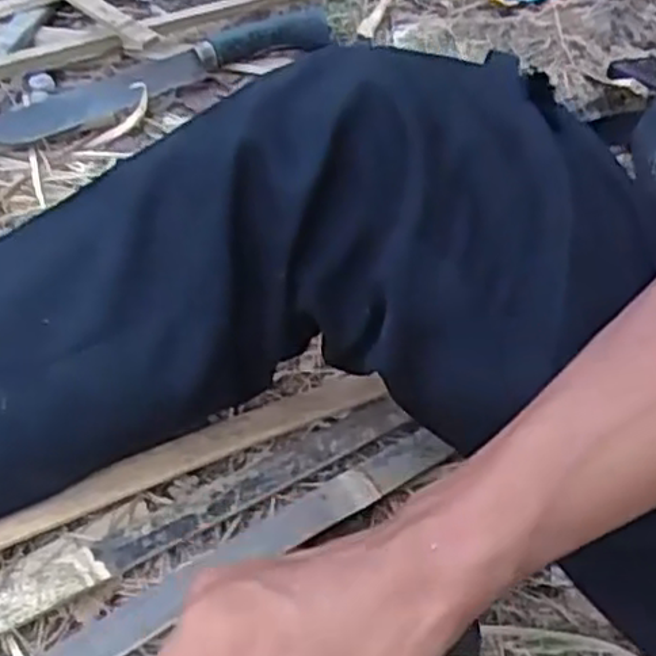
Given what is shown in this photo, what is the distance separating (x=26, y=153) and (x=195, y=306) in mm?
311

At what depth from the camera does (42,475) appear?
0.400 m

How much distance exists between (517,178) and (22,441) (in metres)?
0.241

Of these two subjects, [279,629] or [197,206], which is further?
[197,206]

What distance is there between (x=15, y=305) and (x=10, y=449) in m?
0.064

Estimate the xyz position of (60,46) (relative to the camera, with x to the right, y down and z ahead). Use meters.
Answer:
(-0.212, -0.223, 0.678)

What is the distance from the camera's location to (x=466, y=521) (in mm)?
290

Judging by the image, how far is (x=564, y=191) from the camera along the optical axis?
357 millimetres

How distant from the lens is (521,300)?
1.170 feet

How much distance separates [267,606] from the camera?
0.278 m

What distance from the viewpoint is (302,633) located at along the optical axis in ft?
0.891

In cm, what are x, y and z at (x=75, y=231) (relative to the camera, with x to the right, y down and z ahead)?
(-11.7, -4.5, 39.7)

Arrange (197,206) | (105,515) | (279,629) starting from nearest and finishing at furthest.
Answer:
(279,629) < (197,206) < (105,515)

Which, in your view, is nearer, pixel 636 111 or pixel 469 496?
pixel 469 496

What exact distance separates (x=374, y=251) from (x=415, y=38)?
1.457ft

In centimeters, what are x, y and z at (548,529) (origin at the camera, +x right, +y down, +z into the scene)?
(7.3, 6.7, 29.2)

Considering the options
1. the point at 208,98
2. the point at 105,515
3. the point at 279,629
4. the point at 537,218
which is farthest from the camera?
the point at 208,98

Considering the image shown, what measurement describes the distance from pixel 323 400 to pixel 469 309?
134 millimetres

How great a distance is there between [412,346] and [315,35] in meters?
0.434

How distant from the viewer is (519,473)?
0.962ft

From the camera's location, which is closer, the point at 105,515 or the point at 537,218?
the point at 537,218

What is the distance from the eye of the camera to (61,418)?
38.2cm

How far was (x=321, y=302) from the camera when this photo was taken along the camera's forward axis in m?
0.373
